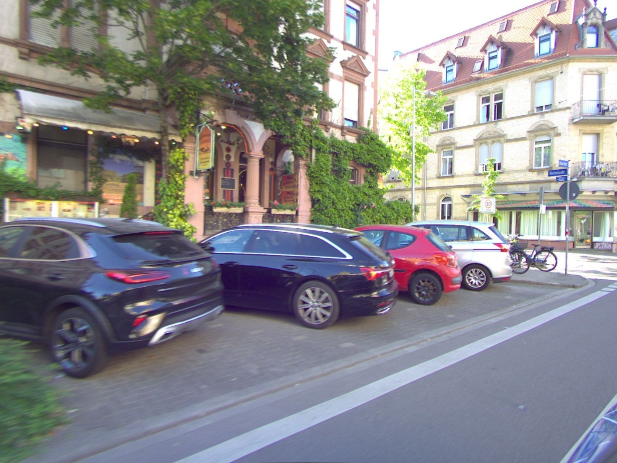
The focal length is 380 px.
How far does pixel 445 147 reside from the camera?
3194cm

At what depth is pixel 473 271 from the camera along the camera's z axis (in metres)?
9.26

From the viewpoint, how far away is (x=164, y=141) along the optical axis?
11.5 metres

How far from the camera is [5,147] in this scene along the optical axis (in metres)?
9.28

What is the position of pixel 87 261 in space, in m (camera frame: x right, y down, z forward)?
(-2.21, 0.29, 3.82)

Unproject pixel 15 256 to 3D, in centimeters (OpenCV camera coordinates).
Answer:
(-318, 25, 414)

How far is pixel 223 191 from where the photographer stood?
42.4 feet

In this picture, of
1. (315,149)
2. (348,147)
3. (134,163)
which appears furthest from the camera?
(348,147)

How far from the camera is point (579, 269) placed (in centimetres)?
1403

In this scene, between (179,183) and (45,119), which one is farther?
(179,183)

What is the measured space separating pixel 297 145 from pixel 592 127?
74.8 feet

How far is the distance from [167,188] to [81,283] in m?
6.40

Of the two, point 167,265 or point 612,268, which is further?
point 612,268

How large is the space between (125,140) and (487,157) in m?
21.9

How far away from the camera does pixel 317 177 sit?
12852 millimetres

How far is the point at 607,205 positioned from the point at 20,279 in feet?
99.8

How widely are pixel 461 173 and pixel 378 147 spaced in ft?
51.9

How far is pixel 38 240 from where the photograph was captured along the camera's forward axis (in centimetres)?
410

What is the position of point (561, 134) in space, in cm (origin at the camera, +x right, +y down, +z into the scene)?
(1674, -616, 2535)

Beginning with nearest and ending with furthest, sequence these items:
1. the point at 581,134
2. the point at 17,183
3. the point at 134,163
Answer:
the point at 17,183
the point at 134,163
the point at 581,134

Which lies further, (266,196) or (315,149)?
(266,196)

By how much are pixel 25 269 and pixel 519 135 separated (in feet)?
99.3

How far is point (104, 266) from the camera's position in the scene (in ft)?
12.3
